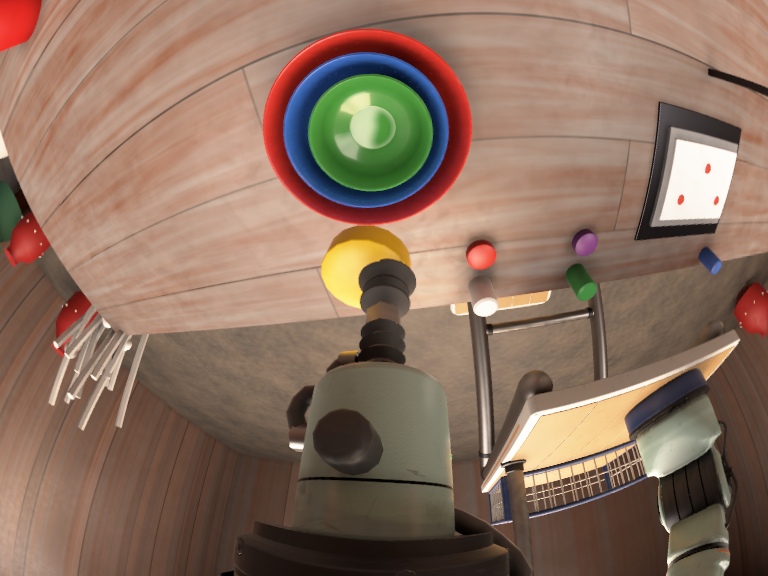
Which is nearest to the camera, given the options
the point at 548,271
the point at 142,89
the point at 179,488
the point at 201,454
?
the point at 142,89

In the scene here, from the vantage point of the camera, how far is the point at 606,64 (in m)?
0.186

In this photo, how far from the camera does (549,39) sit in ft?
0.607

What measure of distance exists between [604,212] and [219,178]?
51.6 cm

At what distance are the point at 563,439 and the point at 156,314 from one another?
83.1 cm

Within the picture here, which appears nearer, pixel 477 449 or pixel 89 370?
pixel 89 370

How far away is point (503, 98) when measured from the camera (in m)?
0.240

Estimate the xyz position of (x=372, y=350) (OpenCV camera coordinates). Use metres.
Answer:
(-0.004, 0.020, 0.089)

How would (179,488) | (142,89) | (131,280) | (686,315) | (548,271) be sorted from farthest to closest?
1. (179,488)
2. (686,315)
3. (131,280)
4. (548,271)
5. (142,89)

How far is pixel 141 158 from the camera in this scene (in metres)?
0.276

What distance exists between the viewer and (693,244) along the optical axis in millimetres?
319

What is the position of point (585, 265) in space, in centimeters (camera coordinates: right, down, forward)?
(31.3, -3.5, 37.4)

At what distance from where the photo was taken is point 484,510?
10.009 ft

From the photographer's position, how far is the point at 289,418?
3.16 inches

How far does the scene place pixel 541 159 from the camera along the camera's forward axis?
0.279m

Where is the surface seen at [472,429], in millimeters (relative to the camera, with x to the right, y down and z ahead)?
(951, 1520, 2761)

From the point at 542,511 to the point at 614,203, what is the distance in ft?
2.097

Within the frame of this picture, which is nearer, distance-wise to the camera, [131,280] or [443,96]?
[443,96]

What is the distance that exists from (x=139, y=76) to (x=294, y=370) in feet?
6.807

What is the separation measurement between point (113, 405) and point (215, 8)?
405.3cm

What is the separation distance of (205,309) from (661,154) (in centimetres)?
78.4

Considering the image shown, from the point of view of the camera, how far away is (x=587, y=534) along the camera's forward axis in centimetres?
224.8
